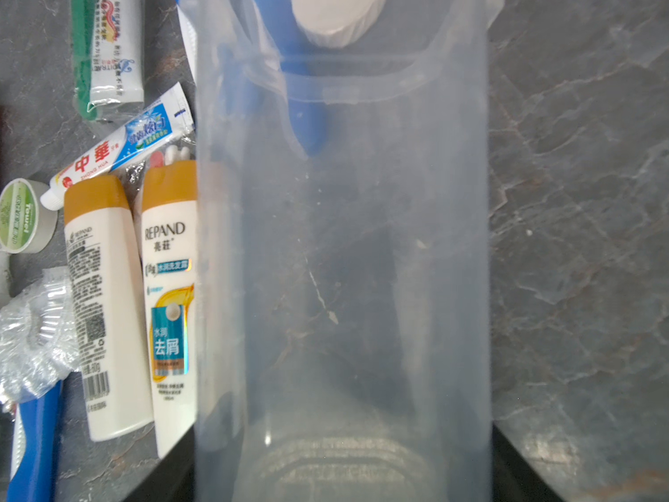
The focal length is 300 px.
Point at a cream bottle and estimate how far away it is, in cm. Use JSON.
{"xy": [106, 277], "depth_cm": 14.5}
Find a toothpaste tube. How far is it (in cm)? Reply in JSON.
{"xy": [162, 124], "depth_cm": 16.4}
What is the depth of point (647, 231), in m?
0.098
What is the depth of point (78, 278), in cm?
14.7
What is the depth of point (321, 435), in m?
0.126
